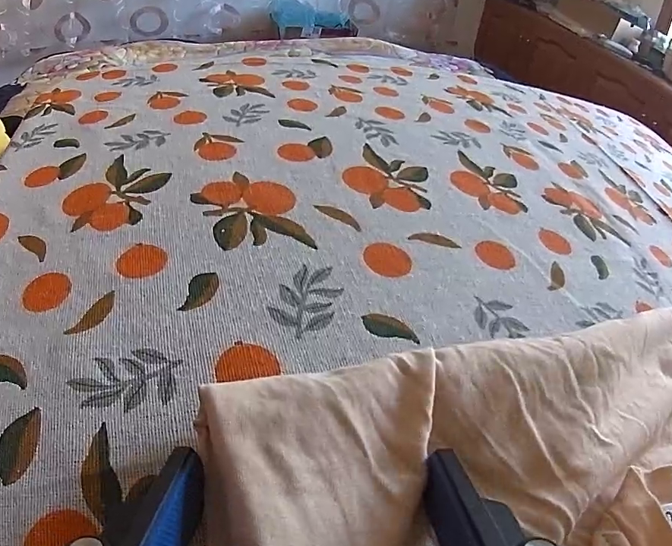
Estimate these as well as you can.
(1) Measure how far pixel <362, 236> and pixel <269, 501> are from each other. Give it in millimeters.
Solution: Looks like 129 mm.
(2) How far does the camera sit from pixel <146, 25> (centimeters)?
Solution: 167.0 cm from the camera.
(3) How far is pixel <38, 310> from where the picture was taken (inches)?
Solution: Roughly 5.8 in.
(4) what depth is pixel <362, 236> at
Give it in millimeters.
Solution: Around 203 mm.
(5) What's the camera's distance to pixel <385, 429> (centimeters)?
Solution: Looks like 11.4 cm.
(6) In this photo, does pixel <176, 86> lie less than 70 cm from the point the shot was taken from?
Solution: yep
